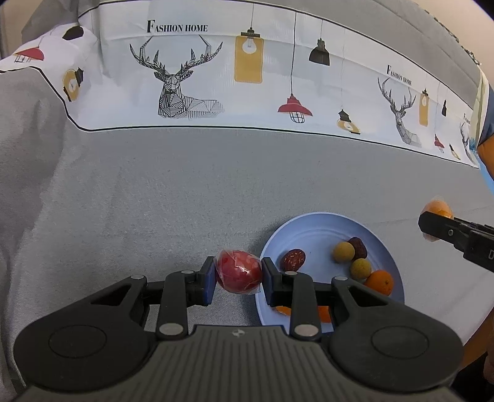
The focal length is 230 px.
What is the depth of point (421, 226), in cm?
15.9
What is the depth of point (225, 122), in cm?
39.7
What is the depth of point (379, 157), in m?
0.43
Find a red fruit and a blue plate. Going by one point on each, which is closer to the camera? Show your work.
Red fruit: pixel (239, 274), depth: about 13.6 cm
Blue plate: pixel (316, 232), depth: about 28.0 cm
Compare the depths: 13.6 < 28.0
Closer to the camera: red fruit
